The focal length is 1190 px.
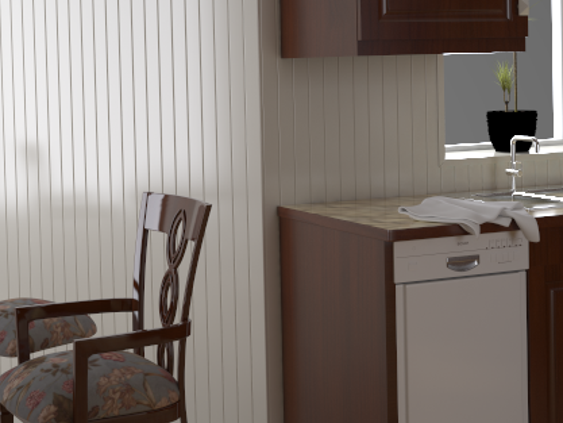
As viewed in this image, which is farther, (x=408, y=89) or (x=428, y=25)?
(x=408, y=89)

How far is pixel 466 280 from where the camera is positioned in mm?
3241

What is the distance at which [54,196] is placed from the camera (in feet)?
13.2

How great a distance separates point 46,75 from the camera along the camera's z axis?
398 centimetres

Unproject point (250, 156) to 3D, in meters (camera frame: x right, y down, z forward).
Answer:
(-0.09, -0.17, 3.60)

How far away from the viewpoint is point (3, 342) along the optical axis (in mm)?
3073

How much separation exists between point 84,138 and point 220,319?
2.50 ft

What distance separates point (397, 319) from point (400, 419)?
26 centimetres

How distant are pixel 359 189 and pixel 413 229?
0.65 m

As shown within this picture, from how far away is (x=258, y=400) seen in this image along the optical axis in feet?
12.1

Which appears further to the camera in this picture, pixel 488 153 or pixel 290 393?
pixel 488 153

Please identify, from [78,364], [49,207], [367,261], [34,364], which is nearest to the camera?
[78,364]

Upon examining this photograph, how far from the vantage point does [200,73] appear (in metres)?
3.66

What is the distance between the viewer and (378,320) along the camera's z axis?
3179mm

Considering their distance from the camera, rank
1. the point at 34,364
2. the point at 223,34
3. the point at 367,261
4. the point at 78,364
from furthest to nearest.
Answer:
the point at 223,34 → the point at 367,261 → the point at 34,364 → the point at 78,364

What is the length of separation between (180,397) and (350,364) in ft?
2.54

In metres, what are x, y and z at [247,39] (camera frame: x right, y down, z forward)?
(-0.10, -0.51, 3.56)

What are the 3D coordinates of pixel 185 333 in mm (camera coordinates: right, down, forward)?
(-210, 263, 2618)

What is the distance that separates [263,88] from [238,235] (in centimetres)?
46

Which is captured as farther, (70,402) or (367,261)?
(367,261)

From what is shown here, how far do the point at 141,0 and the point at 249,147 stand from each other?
606 mm

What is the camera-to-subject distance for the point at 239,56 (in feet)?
11.8

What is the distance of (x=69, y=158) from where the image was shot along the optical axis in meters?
3.96
